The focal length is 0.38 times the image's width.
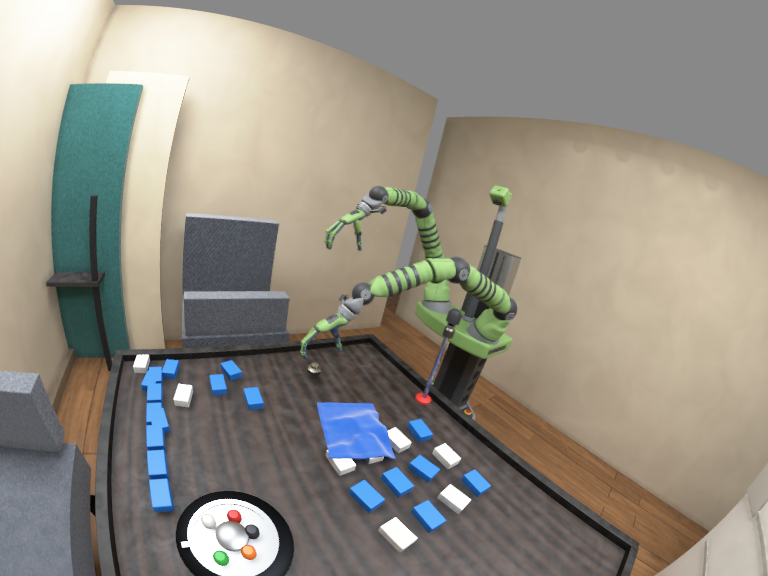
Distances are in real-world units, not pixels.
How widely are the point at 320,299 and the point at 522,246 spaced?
194.1 cm

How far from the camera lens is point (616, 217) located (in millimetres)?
1701

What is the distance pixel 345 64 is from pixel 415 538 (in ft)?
9.318

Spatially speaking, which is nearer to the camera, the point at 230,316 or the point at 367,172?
the point at 230,316

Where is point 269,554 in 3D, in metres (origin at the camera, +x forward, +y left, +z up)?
(0.370, 0.228, -0.531)

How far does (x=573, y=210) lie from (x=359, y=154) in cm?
189.8

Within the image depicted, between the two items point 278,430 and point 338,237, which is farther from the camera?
point 338,237

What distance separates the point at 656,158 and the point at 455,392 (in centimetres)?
235.4

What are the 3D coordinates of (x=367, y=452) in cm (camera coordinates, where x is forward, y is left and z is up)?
(71.4, 4.6, -45.6)

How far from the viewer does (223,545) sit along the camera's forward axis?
341mm

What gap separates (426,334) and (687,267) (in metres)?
2.776

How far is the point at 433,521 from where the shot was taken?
0.531 metres

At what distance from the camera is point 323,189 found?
7.522 feet

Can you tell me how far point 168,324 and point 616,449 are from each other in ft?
12.514

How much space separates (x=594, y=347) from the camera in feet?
6.095

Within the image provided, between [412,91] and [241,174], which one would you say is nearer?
[241,174]

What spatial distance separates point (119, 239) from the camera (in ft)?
4.267

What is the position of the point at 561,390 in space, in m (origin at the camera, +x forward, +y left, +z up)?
(2.057, -1.523, -0.879)

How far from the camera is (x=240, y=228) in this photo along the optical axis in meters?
1.692

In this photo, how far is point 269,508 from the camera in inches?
19.00

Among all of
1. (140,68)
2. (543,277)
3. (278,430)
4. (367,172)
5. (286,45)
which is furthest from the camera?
(367,172)

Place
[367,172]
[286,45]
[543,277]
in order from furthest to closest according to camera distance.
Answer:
[367,172] → [543,277] → [286,45]

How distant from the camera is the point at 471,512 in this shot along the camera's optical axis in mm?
589
